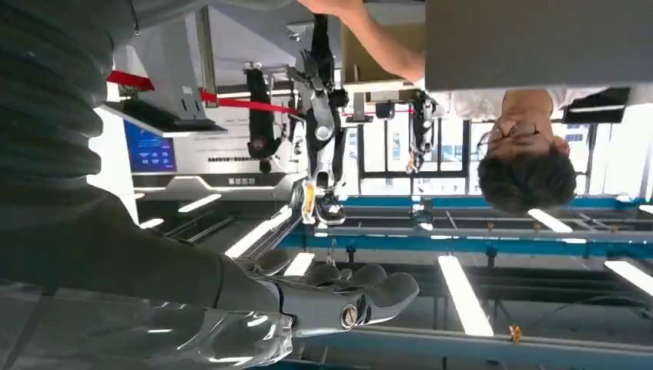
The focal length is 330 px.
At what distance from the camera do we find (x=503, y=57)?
0.32 m

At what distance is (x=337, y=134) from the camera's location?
209.3 cm

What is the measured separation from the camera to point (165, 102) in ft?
4.36

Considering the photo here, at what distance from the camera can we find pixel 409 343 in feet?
7.85

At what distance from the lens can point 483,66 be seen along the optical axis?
1.053ft

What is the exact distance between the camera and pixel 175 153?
26.878 ft

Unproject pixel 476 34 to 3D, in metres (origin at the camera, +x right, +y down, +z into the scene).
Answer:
(0.144, -0.148, 0.319)

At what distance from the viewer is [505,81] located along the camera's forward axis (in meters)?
0.32

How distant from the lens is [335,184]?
2142 mm

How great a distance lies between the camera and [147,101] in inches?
52.82

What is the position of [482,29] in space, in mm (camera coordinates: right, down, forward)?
(149, -151, 317)
